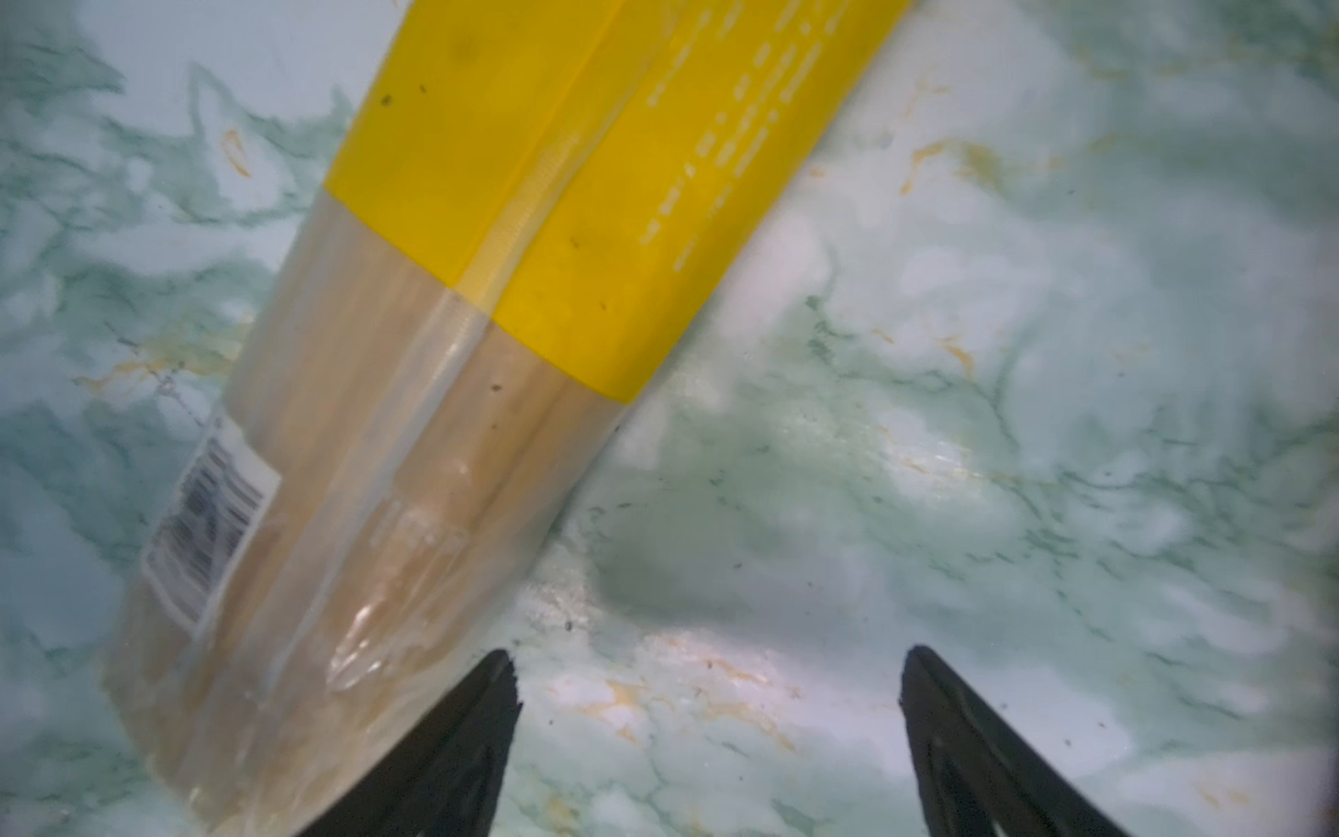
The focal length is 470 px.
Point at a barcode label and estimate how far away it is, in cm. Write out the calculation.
Pixel: (230, 480)
Edge pixels: (163, 608), (248, 446)
Span in the image = sqrt((248 - 163)^2 + (608 - 446)^2) = 183 px
Real span: about 3.7 cm
Distance from the camera = focal length * real span / span in the image = 470 * 3.7 / 183 = 9.5 cm
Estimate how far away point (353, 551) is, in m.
0.09
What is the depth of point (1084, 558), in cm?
11.4
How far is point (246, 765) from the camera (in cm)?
9.3
